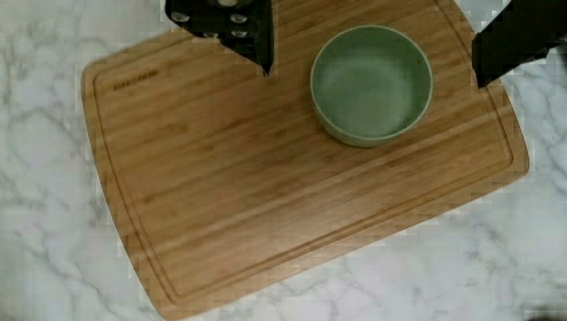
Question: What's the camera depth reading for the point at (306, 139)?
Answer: 16.9 inches

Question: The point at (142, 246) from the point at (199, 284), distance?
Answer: 2.7 inches

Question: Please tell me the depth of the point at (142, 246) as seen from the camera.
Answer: 16.2 inches

